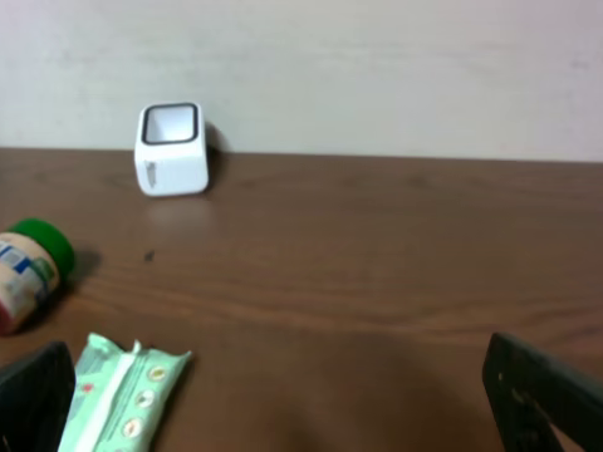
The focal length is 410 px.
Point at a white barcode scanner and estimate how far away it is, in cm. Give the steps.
Pixel: (170, 137)
Edges: (135, 152), (205, 147)
Apparent size = √((205 − 135)² + (152 − 147)²) = 70 px
Real size ≈ 8.6 cm
Distance = focal length × real size ÷ apparent size = 410 × 8.6 ÷ 70 = 50.4 cm
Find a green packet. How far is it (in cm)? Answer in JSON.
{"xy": [126, 378], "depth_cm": 26.7}
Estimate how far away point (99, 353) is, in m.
0.288
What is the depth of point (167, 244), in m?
0.439
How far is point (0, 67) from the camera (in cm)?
62.6
